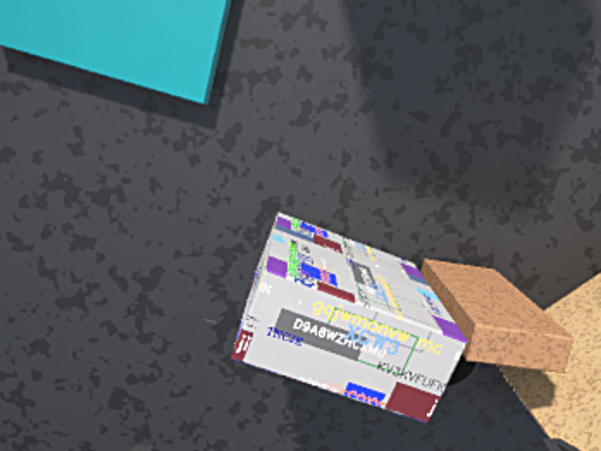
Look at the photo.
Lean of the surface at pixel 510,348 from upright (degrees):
90
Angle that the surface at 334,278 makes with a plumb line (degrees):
0
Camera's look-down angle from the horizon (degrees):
78
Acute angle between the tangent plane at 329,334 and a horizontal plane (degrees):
0
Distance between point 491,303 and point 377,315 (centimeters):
6.6
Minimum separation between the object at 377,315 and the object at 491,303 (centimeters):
0.5
